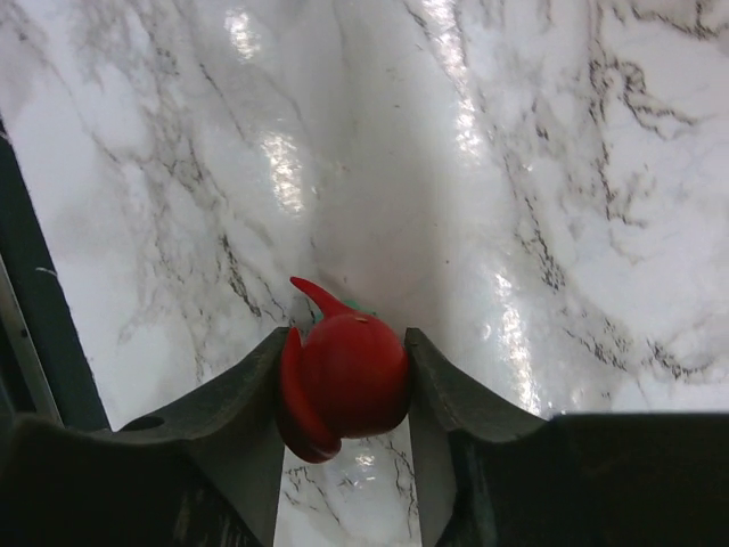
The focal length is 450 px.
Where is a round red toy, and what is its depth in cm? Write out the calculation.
Location: (345, 381)
Opposite edges: (281, 368), (408, 376)
Apparent size = √((408 - 281)² + (376 - 368)²) = 127 px
Real size ≈ 3.6 cm
Depth = focal length × real size / apparent size = 450 × 3.6 / 127 = 12.8 cm
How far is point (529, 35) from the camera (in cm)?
13.1
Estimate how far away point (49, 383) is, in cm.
17.4
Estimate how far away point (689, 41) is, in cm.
12.7
